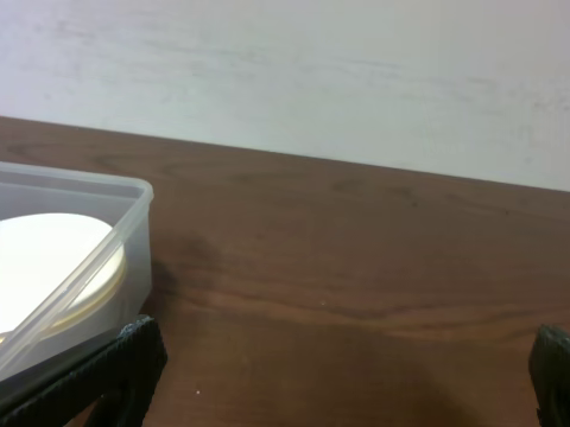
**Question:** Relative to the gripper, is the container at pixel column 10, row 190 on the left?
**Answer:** yes

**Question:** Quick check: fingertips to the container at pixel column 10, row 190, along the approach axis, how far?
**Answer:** 0.195m

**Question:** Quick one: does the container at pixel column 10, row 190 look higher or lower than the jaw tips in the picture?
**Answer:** higher

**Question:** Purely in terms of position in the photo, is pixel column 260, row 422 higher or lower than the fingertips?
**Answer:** lower

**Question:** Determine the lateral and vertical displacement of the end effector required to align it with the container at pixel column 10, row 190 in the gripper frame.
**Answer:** left 0.251m / down 0.033m

